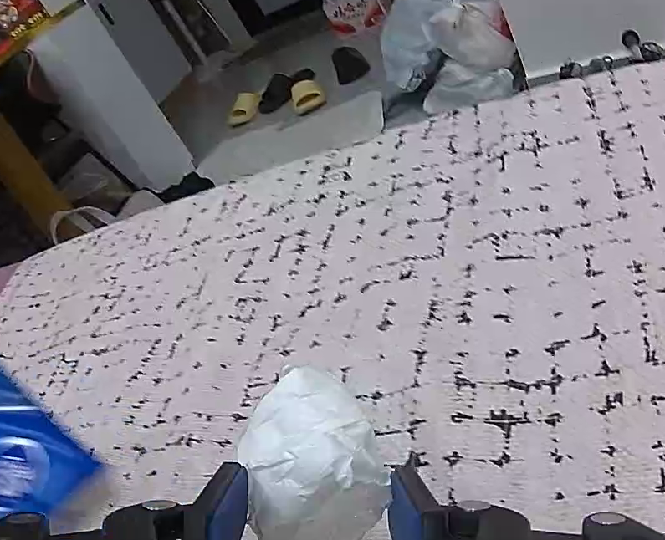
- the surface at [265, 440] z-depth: 134 mm
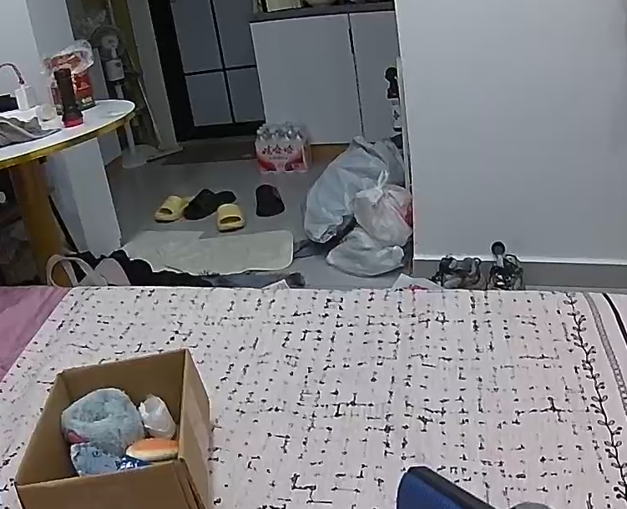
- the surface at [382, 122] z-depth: 3052 mm
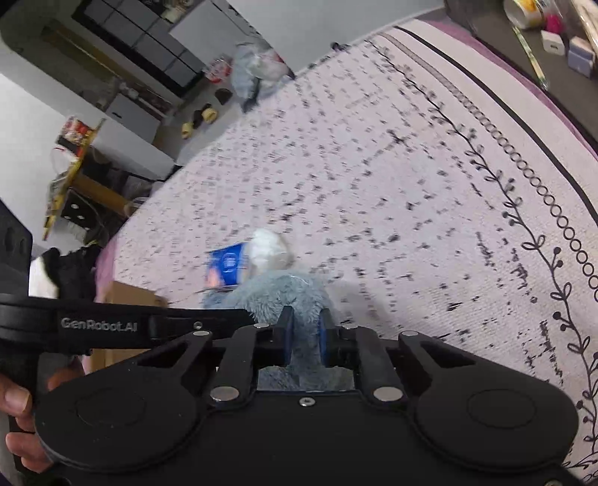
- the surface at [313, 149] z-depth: 359 mm
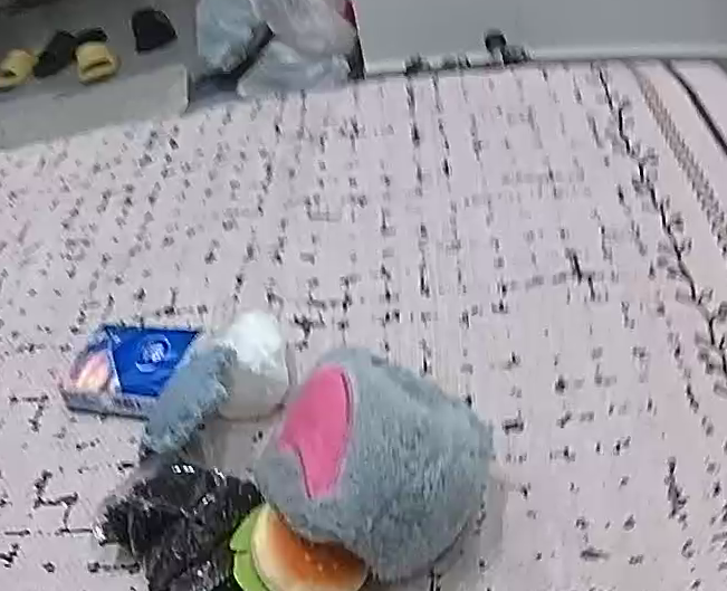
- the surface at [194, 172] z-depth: 631 mm
